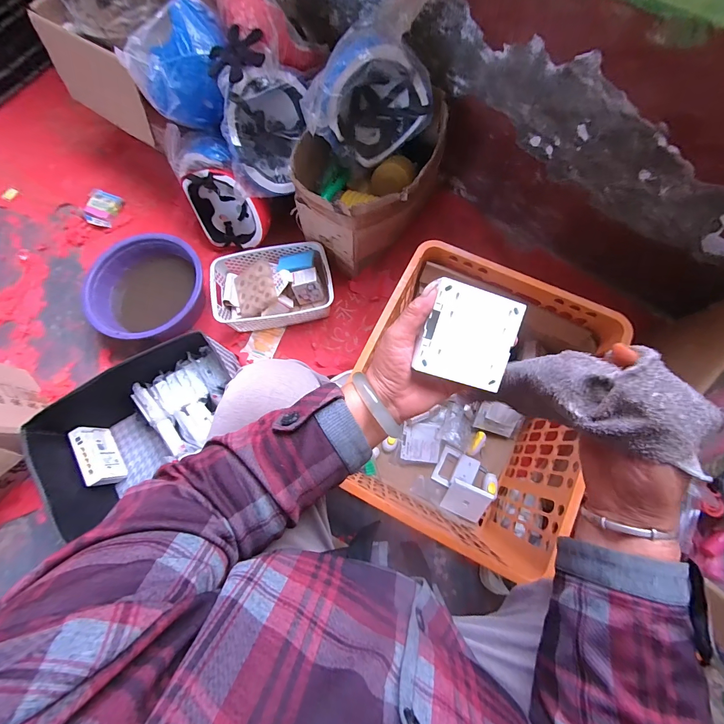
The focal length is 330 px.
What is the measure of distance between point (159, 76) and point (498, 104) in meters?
0.696

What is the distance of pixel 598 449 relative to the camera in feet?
0.978

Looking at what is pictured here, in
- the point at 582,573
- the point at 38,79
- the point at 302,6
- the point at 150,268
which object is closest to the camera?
the point at 582,573

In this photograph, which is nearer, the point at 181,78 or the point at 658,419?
the point at 658,419

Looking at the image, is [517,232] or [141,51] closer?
[141,51]

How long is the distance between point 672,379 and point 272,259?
83.1 centimetres

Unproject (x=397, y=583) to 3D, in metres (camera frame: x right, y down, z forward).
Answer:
(0.033, 0.202, 0.302)

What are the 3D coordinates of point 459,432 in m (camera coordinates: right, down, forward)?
(0.222, 0.161, 0.753)

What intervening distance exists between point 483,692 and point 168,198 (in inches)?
49.98

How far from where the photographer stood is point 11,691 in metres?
0.117

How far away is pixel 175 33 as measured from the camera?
64.8cm

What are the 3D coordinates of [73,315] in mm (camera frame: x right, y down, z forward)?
(-816, -131, 937)

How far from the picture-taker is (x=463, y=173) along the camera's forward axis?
91.3 centimetres

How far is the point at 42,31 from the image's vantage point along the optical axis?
2.585 ft

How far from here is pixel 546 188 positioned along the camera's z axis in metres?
0.832

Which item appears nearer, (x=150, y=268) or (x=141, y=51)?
(x=141, y=51)

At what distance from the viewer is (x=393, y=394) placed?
307 millimetres

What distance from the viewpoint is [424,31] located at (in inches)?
26.32

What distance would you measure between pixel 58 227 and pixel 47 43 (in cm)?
44.3

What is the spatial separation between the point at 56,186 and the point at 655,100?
163.8 centimetres

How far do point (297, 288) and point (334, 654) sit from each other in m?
0.730

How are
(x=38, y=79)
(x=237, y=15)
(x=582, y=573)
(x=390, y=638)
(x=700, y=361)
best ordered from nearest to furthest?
(x=390, y=638), (x=582, y=573), (x=700, y=361), (x=237, y=15), (x=38, y=79)

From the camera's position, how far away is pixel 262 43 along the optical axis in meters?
0.661
